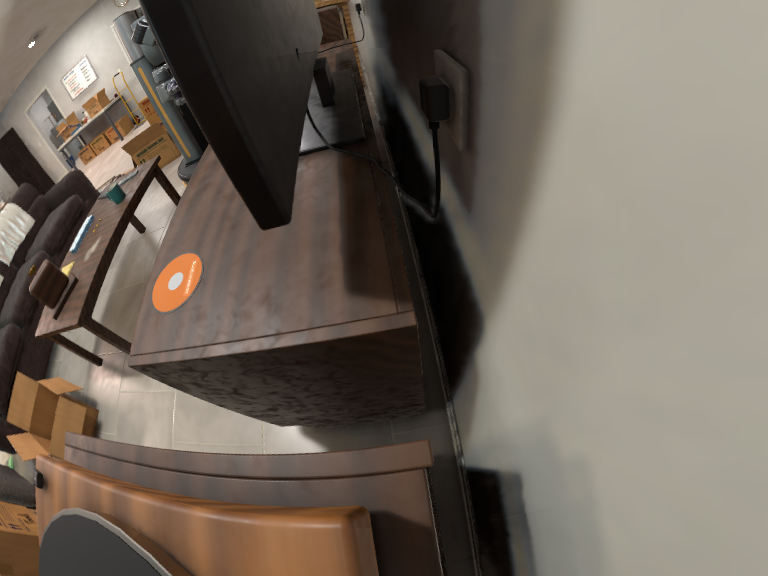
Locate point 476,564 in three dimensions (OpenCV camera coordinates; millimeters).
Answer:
(252, 752, 564)

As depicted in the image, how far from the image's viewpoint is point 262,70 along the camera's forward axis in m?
0.24

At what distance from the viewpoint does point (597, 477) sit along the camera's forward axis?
0.391 feet

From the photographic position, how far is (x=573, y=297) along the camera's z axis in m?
0.14

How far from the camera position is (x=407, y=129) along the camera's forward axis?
0.66 metres

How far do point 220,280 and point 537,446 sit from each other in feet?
1.43

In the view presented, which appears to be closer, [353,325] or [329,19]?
[353,325]

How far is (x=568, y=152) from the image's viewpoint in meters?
0.12

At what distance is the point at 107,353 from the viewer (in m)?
1.19

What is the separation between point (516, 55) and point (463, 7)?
9.0 centimetres

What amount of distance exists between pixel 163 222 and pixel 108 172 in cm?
277.4

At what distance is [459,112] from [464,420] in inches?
24.31

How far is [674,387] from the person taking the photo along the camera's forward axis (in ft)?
0.23

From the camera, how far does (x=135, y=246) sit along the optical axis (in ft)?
5.36

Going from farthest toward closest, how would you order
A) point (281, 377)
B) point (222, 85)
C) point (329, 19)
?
point (329, 19) → point (281, 377) → point (222, 85)

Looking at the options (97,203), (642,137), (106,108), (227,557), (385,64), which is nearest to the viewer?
(642,137)

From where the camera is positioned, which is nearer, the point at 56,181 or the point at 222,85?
the point at 222,85

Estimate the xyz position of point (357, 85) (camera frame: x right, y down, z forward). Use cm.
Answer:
(-7.2, -55.4, 70.9)

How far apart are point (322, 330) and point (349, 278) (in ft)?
0.24

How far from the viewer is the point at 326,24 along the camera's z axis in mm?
1133

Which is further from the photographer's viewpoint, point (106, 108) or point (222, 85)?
point (106, 108)

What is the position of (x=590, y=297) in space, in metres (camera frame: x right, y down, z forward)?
(0.101, 0.005, 0.126)

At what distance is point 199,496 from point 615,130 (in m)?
0.32
